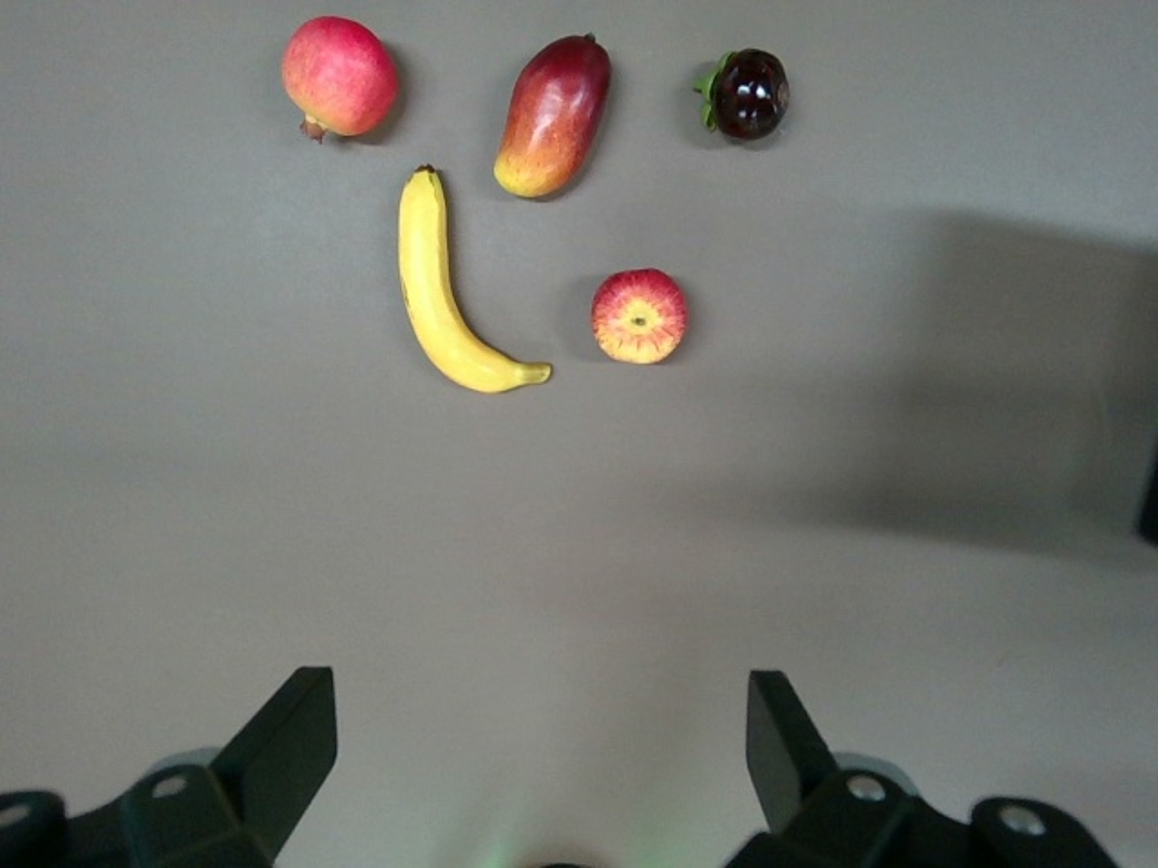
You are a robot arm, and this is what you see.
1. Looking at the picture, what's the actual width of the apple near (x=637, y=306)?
approximately 7.1 centimetres
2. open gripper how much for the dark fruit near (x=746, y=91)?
approximately 6.2 centimetres
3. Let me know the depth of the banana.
approximately 56.7 centimetres
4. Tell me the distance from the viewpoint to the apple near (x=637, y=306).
approximately 52.5 centimetres
